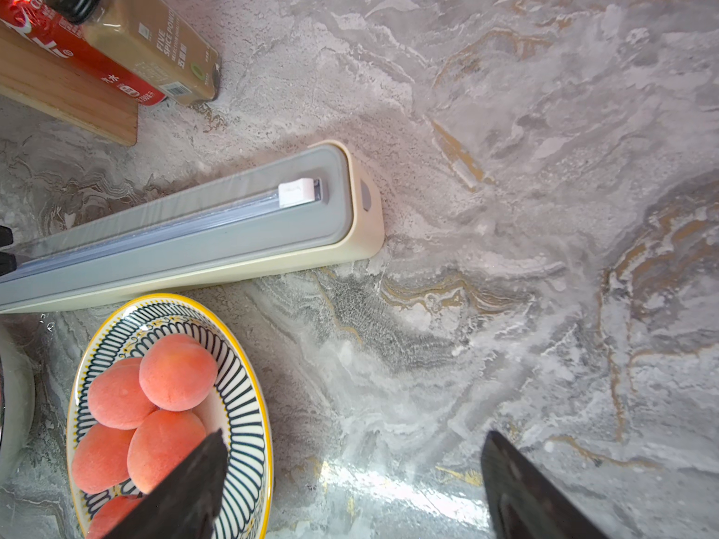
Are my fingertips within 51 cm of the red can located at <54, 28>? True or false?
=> true
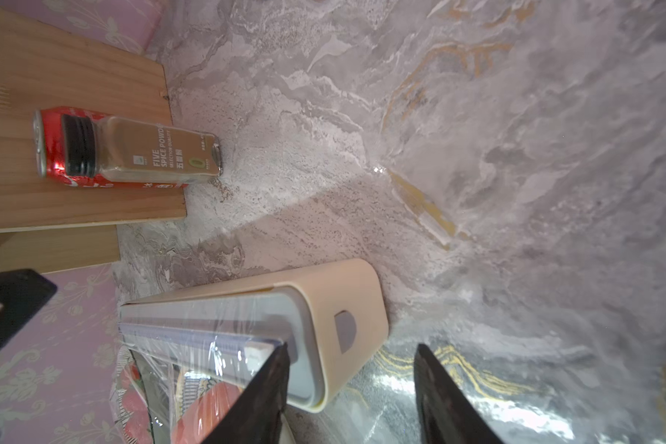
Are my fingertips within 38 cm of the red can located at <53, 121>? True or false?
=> true
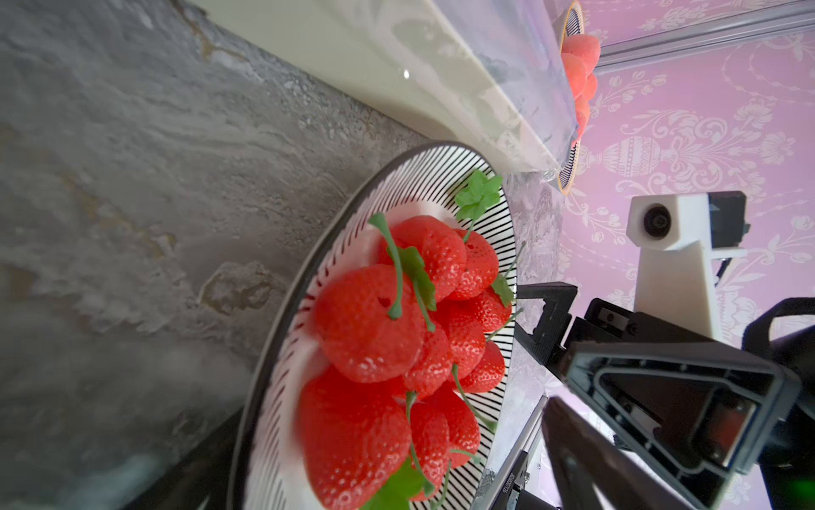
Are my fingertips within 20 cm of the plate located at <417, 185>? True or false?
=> true
